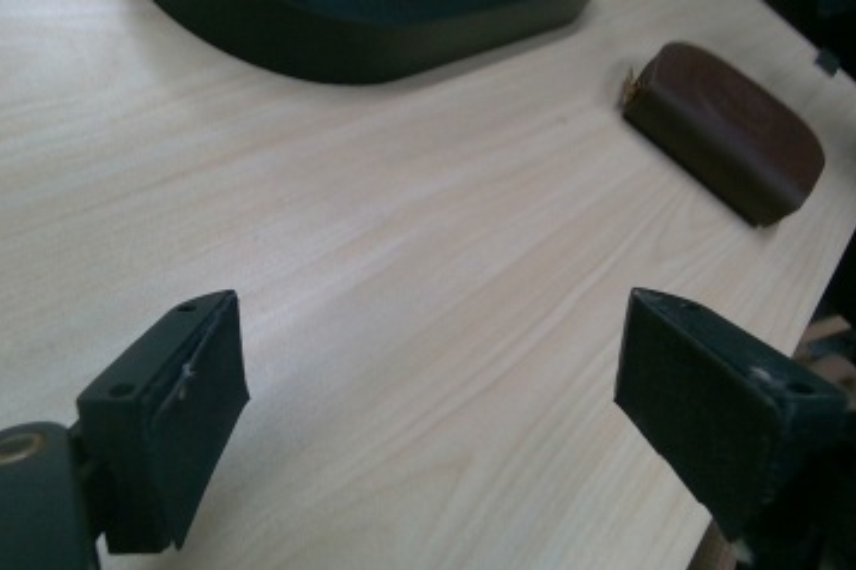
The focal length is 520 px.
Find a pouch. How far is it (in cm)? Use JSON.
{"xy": [727, 132], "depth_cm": 26.0}
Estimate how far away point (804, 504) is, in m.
0.065
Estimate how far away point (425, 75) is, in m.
0.235
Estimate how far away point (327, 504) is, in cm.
13.3
